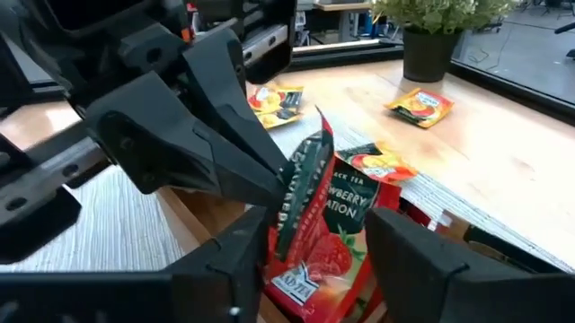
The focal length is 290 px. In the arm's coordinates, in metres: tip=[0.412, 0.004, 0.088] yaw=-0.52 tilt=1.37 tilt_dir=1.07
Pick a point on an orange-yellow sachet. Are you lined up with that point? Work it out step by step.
Orange-yellow sachet: at (382, 166)
Going straight down, the gripper lands at: (318, 213)
Error right in the picture ≈ 0.070 m
Error up in the picture ≈ 0.153 m
Picture right, in the arm's axes = (cos(yaw), sin(yaw)) = (cos(-0.52), sin(-0.52)) = (0.868, -0.497)
Picture up, in the arm's axes = (-sin(yaw), cos(yaw)) = (0.497, 0.868)
Move = error right * picture right + error up * picture up = 0.070 * (0.868, -0.497) + 0.153 * (0.497, 0.868) = (0.137, 0.098) m
New position = tip + move = (0.412, 0.004) + (0.137, 0.098) = (0.549, 0.102) m
Distance to move = sqrt(0.137^2 + 0.098^2) = 0.168 m
Lined up (within 0.02 m)? 0.168 >= 0.02, so no
